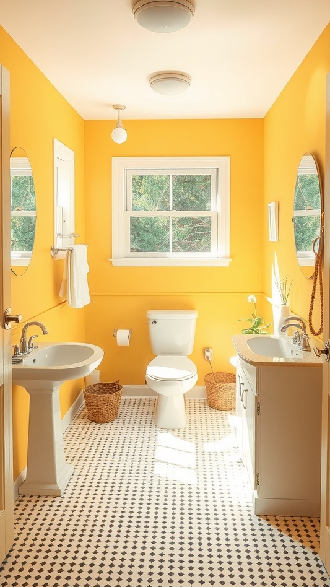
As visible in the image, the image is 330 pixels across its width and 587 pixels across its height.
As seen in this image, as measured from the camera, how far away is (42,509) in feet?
8.38

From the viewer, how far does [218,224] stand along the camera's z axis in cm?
422

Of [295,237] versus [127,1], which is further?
[295,237]

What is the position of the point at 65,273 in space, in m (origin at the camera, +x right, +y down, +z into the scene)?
(-0.72, -0.15, 3.49)

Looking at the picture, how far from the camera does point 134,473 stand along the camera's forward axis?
9.64ft

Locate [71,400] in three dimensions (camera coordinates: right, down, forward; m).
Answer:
(-0.74, 0.85, 3.85)

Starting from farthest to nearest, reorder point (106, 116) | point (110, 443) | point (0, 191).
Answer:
point (106, 116) → point (110, 443) → point (0, 191)

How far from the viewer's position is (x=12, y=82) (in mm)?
2564

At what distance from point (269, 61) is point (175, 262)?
1829 millimetres

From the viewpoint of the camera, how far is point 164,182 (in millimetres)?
4256

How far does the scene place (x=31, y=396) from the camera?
2634mm

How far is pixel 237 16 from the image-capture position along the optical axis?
2280 millimetres

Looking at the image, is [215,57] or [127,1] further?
[215,57]

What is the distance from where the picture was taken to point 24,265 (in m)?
2.77

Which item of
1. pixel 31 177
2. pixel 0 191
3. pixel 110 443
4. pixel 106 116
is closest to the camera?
pixel 0 191

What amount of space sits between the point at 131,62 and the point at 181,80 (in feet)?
1.26

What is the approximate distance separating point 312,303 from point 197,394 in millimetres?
2090

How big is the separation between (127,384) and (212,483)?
1678 millimetres

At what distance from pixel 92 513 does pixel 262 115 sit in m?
3.27

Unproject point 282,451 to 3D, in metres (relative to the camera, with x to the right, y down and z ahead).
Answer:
(0.59, 0.79, 2.42)

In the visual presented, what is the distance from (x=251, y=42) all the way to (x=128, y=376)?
9.39 feet

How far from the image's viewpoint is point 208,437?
11.3ft

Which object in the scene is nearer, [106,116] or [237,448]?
[237,448]
